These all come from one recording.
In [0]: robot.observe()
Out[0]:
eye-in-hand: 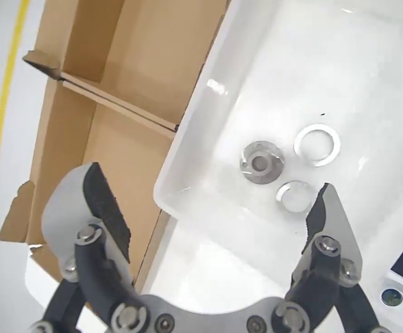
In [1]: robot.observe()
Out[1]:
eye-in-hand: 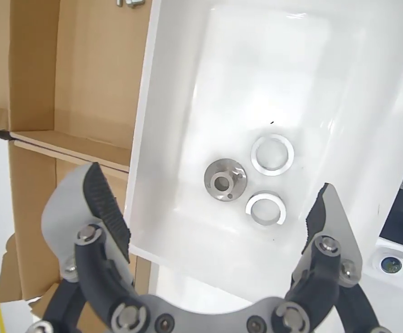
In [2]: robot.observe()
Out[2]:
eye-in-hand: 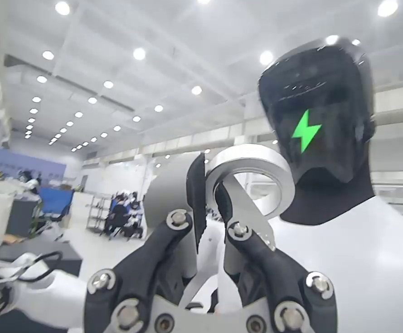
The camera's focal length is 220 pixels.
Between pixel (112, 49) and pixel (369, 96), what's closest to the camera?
pixel (369, 96)
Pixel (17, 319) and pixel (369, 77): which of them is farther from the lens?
pixel (17, 319)
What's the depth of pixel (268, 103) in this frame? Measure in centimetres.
36.0
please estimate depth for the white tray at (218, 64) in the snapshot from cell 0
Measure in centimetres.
21.0
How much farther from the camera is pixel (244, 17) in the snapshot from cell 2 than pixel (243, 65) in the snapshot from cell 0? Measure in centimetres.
331.5
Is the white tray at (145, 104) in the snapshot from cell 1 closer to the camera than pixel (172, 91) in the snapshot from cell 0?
Yep
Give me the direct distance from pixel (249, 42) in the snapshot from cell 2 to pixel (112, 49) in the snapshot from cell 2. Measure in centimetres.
303.4
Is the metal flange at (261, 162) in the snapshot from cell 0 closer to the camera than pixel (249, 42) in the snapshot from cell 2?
Yep
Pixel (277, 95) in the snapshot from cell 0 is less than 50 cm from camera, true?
Yep
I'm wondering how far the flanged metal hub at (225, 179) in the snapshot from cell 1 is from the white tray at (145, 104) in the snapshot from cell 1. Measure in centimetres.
13.0
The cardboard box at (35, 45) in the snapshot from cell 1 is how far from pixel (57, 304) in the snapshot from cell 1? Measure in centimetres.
37.7
